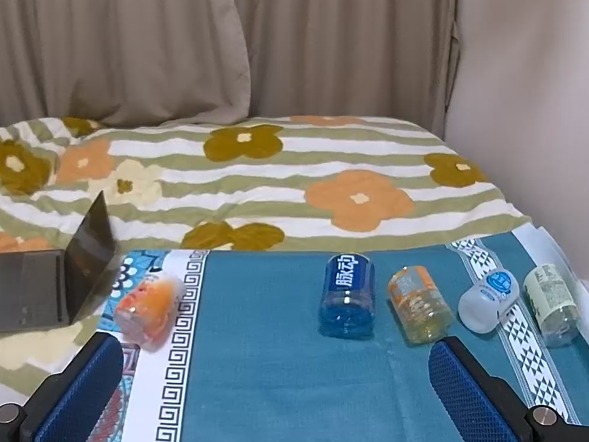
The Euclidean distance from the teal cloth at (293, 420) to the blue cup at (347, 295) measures 145 mm.
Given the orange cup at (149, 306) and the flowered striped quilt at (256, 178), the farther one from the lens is the flowered striped quilt.
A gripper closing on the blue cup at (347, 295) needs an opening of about 59 mm.
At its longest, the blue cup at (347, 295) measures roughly 100 mm.
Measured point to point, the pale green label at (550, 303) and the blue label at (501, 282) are 82 mm apart.
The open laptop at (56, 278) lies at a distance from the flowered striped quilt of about 602 mm.
